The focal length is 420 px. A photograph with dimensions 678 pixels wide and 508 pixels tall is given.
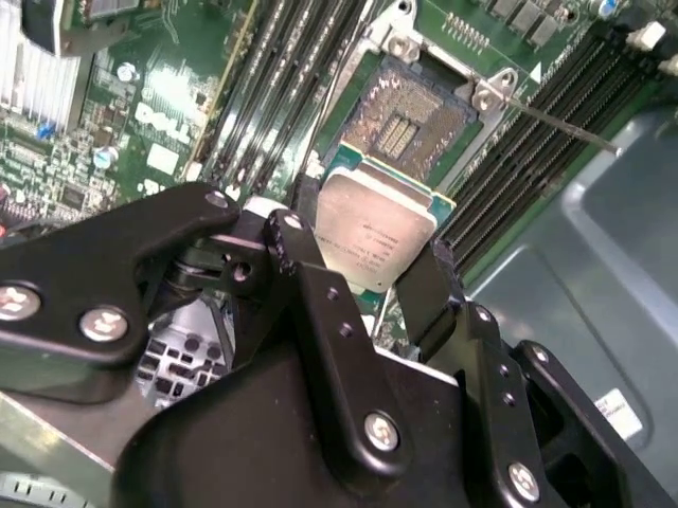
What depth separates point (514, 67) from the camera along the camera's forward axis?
184 millimetres

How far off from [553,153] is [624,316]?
8.5cm

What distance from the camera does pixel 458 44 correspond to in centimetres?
17.9

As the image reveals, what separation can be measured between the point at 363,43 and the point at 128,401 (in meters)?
0.166

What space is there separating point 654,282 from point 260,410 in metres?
0.164

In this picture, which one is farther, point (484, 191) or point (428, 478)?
point (484, 191)

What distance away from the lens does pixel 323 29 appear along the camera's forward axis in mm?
175

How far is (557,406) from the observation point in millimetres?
100

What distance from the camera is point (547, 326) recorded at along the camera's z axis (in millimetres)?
192

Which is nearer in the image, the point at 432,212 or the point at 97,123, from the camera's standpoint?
the point at 432,212

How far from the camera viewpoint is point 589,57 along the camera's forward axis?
17.8 centimetres

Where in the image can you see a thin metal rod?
(561,127)

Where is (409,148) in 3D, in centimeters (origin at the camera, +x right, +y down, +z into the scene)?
(3.5, -5.0, 20.3)

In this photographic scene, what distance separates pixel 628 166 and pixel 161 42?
21.9 cm

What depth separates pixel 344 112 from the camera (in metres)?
0.194

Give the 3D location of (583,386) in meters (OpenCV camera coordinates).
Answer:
(0.097, 0.053, 0.164)

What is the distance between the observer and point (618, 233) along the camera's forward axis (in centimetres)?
18.3

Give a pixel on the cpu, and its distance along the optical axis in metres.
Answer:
[373,232], 0.149 metres

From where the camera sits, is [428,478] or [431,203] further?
[431,203]
